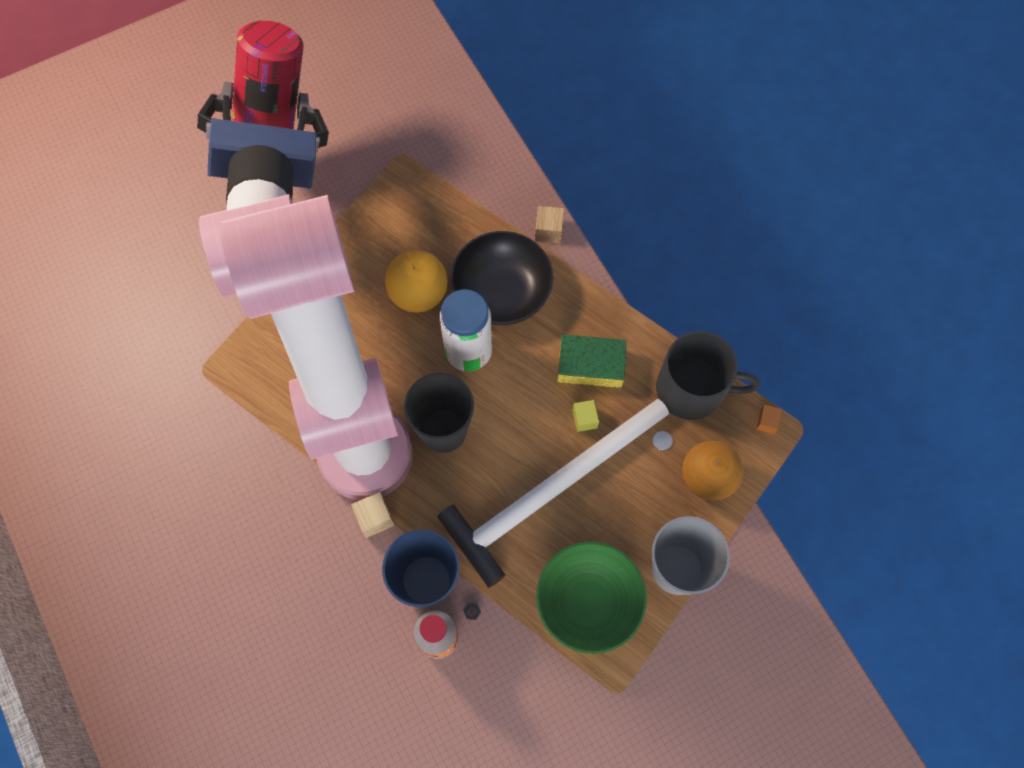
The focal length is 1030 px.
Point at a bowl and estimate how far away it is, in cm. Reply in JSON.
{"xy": [591, 597], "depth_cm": 127.7}
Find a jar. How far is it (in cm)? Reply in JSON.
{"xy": [267, 74], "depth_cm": 125.7}
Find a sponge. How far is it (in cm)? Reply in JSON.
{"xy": [592, 360], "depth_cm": 134.9}
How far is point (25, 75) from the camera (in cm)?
153.7
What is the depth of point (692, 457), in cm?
128.3
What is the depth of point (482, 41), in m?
2.525
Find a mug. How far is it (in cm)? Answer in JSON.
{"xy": [699, 375], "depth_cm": 137.6}
